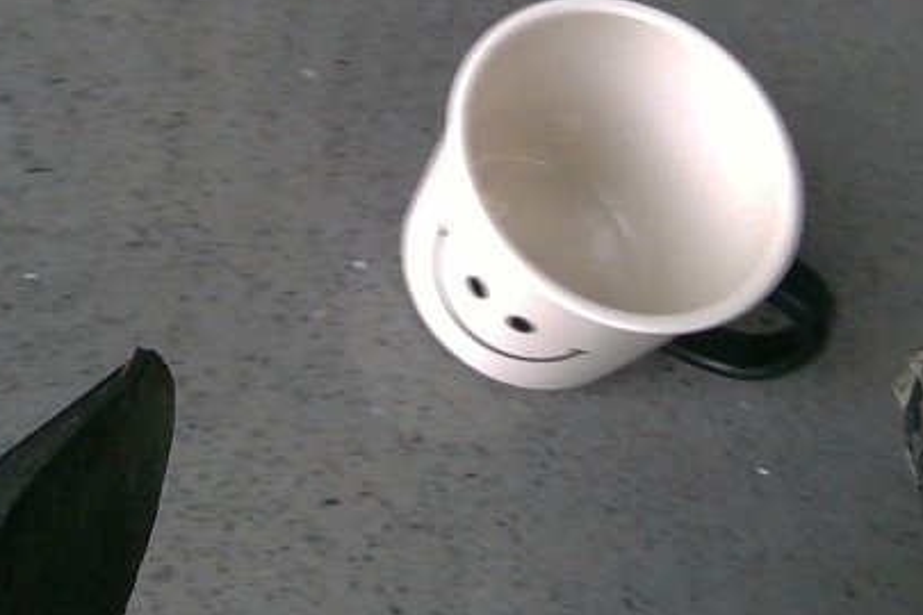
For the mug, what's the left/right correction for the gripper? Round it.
5cm to the right
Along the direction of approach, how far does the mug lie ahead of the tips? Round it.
~20cm
